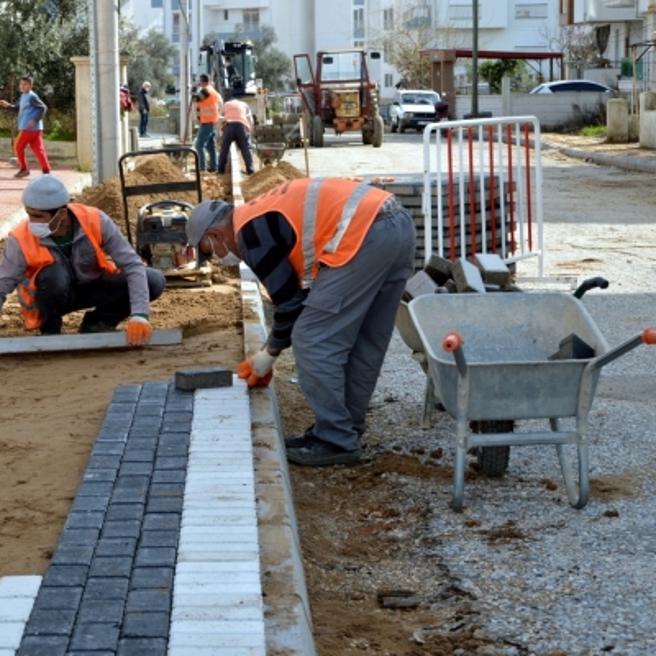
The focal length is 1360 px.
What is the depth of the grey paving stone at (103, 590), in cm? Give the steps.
Endpoints: (84, 589), (128, 589)
Real size: about 13.0 cm
Size in the image = 128 - 84 = 44 px
Distance = focal length * real size / size in the image = 1360 * 13.0 / 44 = 401.8 cm
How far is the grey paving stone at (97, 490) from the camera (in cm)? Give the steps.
Endpoints: (78, 489), (112, 489)
Real size: about 13.1 cm
Size in the image = 112 - 78 = 34 px
Distance = focal length * real size / size in the image = 1360 * 13.1 / 34 = 524.0 cm
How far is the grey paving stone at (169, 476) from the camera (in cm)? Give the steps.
Endpoints: (152, 476), (186, 476)
Real size: about 13.5 cm
Size in the image = 186 - 152 = 34 px
Distance = focal length * real size / size in the image = 1360 * 13.5 / 34 = 540.0 cm
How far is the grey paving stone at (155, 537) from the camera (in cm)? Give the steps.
Endpoints: (140, 539), (178, 539)
Real size: about 12.6 cm
Size in the image = 178 - 140 = 38 px
Distance = focal length * real size / size in the image = 1360 * 12.6 / 38 = 450.9 cm
